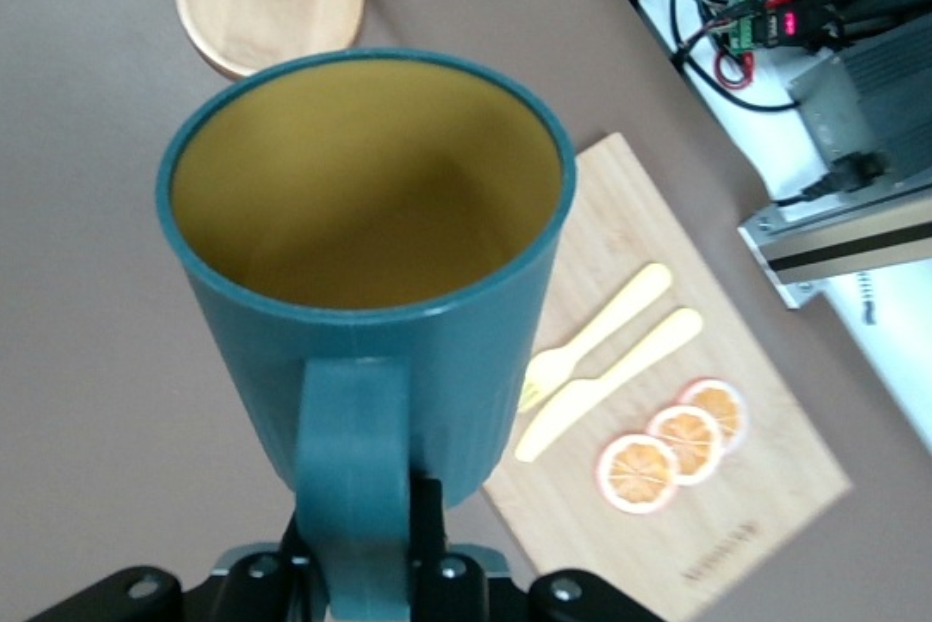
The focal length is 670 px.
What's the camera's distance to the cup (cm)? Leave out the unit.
17.7

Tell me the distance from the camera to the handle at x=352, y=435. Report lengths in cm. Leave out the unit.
10.5

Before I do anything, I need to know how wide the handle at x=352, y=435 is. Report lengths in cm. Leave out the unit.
1.8

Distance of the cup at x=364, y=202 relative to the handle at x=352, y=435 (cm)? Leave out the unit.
8.5

